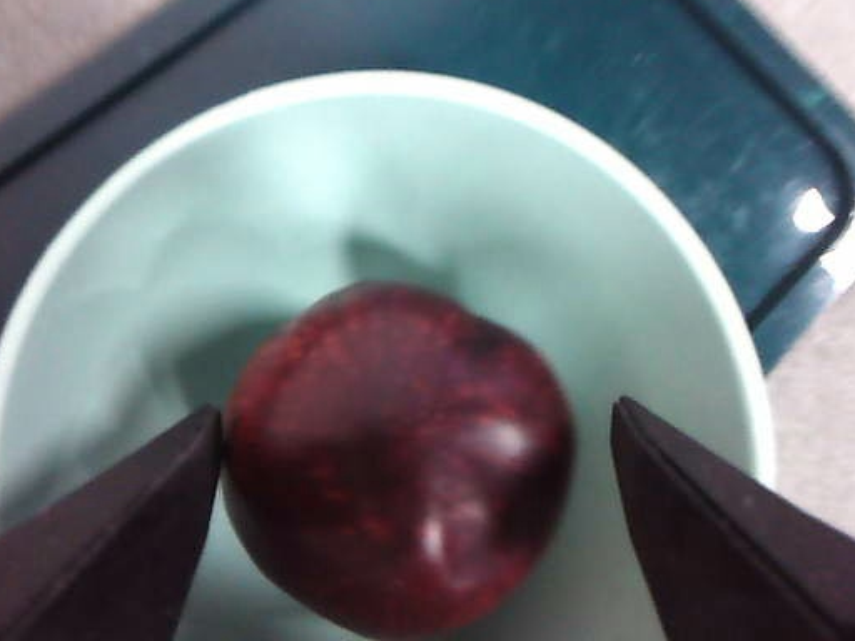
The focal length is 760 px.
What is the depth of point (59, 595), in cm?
7.7
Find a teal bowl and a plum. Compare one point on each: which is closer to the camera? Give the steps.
Teal bowl: pixel (107, 272), depth ~ 12.9 cm
Plum: pixel (399, 458), depth ~ 9.7 cm
Compare the depths: 9.7 < 12.9
Closer: plum
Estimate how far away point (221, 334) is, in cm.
16.7
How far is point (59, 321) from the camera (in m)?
0.121
